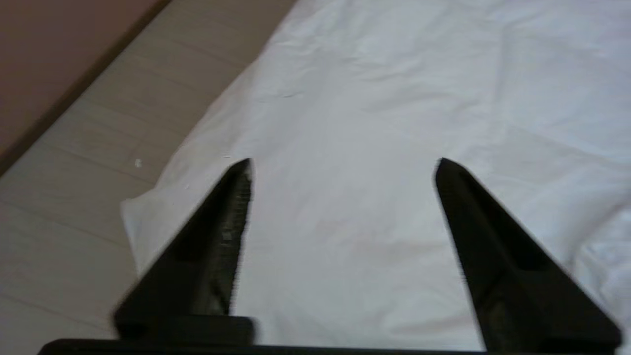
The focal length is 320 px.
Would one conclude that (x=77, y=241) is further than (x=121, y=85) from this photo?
No

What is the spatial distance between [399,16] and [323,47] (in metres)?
0.160

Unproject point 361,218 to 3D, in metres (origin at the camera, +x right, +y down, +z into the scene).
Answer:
(0.052, 0.043, 0.375)

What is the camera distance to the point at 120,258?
33.72 inches

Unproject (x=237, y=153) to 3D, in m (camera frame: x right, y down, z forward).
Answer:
(-0.101, -0.035, 0.417)

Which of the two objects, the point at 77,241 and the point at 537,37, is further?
the point at 77,241

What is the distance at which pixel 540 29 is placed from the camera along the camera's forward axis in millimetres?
657

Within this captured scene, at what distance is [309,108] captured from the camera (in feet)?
1.447

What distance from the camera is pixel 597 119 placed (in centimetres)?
56.8

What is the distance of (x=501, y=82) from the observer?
0.558 meters

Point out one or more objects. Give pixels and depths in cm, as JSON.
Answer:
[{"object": "duvet", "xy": [375, 147], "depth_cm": 42.6}, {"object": "pale wood floor", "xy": [78, 162], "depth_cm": 95.8}]

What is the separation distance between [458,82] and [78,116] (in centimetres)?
111.4

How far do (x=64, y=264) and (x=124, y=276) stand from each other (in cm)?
15.5

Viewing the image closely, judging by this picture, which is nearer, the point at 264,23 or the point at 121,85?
the point at 121,85

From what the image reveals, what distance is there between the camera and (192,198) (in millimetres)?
404

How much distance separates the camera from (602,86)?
0.613 m

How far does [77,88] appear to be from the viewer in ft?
3.425

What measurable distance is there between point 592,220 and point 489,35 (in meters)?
0.374
